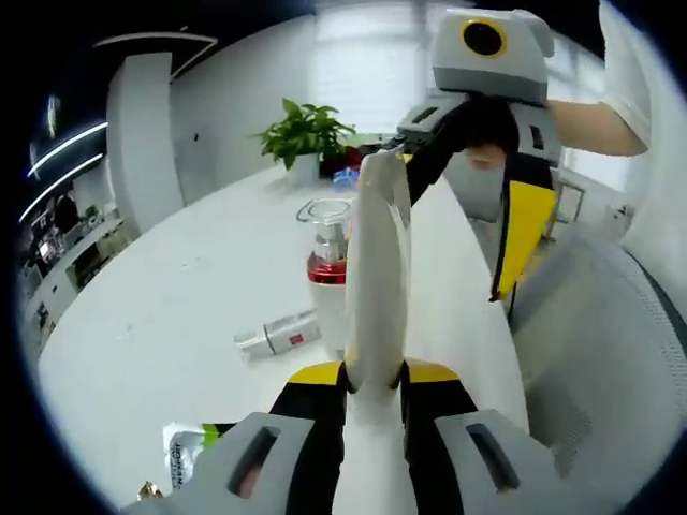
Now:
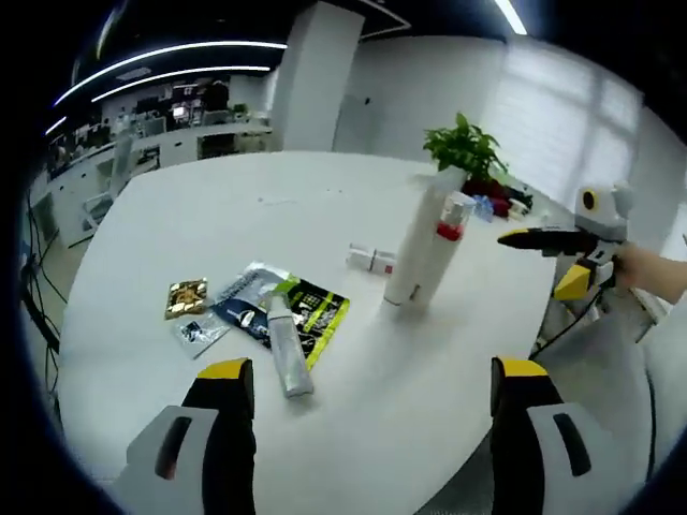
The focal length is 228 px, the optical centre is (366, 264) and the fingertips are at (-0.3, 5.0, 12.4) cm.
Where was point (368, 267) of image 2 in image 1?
[271, 352]
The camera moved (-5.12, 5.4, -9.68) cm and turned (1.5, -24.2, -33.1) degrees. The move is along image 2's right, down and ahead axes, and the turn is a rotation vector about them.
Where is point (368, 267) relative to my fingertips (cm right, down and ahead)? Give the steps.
Same point in image 1: (271, 352)
Lens distortion: large, but it has little effect on this depth
Corrected for the turn = (271, 352) rotated by (-1.5, 24.2, 33.1) degrees = (337, 314)
Shift in y = 314 - 267 = 47 px
Pixels from centre = 314 - 264 = 50 px
Depth = (focal length · move down - pixels from centre · move ahead) / shift = (228 · 5.4 - 50 · (-9.68)) / 47 = (1231.2 - (-484)) / 47 = 1715.2 / 47 = 36.5 cm
Right of the camera = (x - centre x) · depth / focal length = (368 - 366) · 36.5 / 228 = 0.3 cm
Down from the camera = (y - centre y) · depth / focal length = (267 - 264) · 36.5 / 228 = 0.5 cm
Offset = (right, down, depth) - fingertips = (0.3, 0.5, 36.5) - (-0.3, 5.0, 12.4) = (0.6, -4.5, 24.1) cm
If I closed now, would that point be between the fingertips? no
